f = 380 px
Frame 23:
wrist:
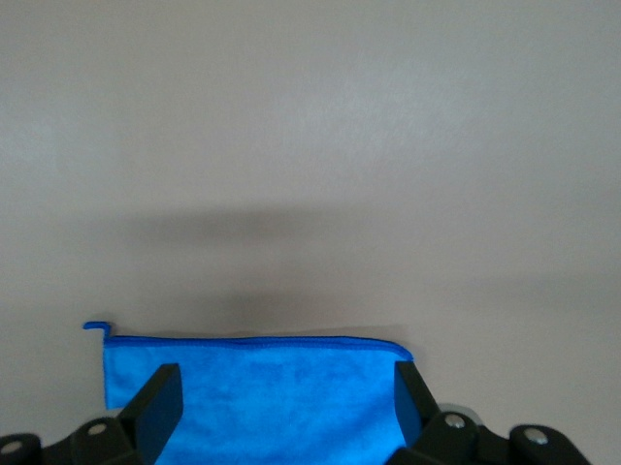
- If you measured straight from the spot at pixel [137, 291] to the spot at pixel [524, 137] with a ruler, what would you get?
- about 367 mm
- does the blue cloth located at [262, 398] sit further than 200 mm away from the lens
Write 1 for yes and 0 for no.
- 1
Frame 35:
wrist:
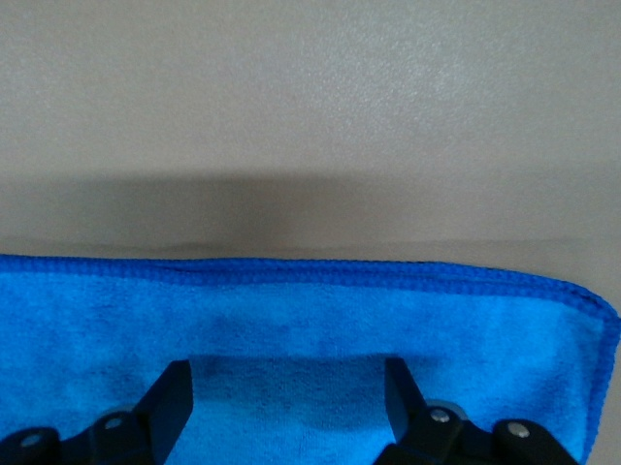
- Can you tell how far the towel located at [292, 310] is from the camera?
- about 144 mm
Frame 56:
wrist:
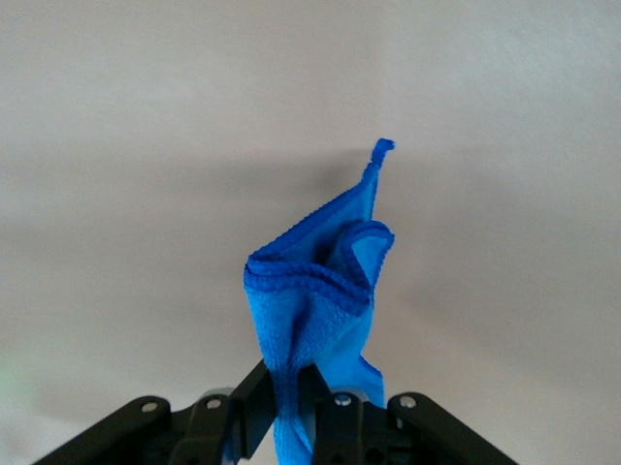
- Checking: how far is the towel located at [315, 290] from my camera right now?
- about 133 mm
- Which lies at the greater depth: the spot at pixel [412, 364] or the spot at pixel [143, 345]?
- the spot at pixel [143, 345]
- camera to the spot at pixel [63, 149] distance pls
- about 432 mm
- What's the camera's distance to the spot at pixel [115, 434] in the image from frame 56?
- about 99 mm
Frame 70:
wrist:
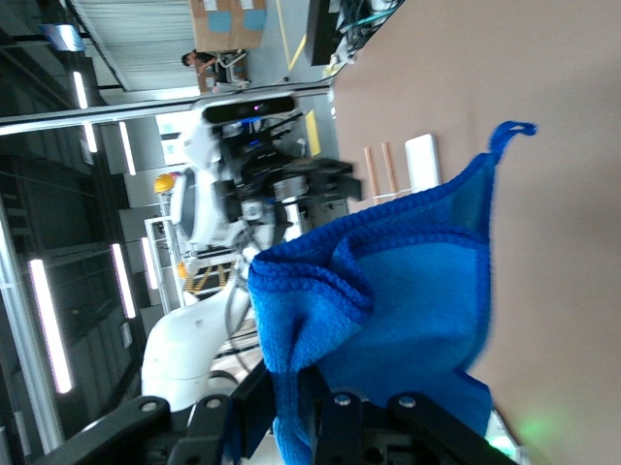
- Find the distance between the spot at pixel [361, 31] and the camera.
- about 1049 mm
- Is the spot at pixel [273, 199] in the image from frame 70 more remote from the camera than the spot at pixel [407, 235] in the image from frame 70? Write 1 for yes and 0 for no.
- 1
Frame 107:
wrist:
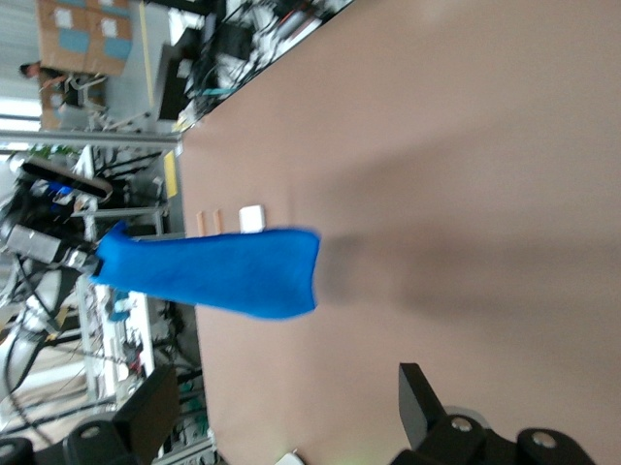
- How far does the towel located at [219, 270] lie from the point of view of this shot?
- about 567 mm
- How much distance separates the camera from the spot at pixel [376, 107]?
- about 608 mm
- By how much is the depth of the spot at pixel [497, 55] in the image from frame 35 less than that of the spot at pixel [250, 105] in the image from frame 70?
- 210 mm
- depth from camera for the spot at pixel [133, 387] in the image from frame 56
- about 518 mm
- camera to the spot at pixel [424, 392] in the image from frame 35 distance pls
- about 151 mm
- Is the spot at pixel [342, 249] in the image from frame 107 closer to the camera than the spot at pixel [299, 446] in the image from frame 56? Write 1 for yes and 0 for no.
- 0
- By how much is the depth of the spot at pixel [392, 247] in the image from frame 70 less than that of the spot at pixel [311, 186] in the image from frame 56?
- 220 mm
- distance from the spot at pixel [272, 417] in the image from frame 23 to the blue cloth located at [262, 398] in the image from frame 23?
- about 24 mm
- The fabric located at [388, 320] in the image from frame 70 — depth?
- about 146 mm
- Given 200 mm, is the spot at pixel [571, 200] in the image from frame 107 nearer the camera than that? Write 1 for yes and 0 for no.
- 0
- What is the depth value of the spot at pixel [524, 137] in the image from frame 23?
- about 313 mm
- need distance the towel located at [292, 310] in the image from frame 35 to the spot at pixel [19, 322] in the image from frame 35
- about 108 mm
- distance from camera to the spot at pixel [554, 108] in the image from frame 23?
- about 308 mm
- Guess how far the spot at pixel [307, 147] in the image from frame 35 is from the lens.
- about 134 mm
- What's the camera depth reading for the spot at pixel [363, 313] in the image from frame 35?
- about 144 mm
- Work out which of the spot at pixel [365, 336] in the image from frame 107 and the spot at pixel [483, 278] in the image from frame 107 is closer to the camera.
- the spot at pixel [483, 278] in the image from frame 107
